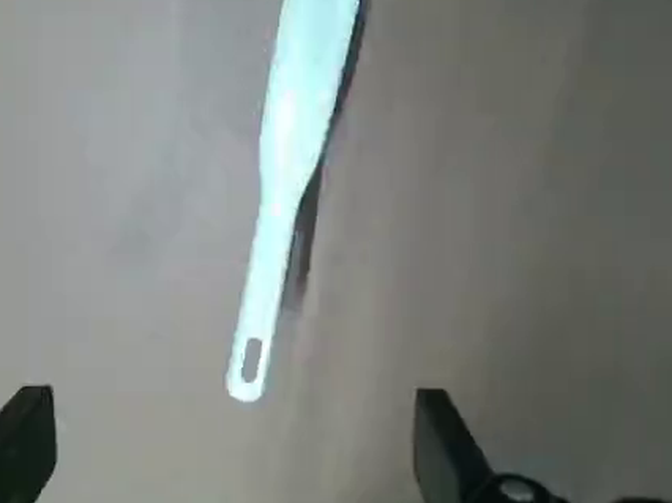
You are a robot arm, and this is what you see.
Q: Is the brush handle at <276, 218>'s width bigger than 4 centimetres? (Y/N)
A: N.
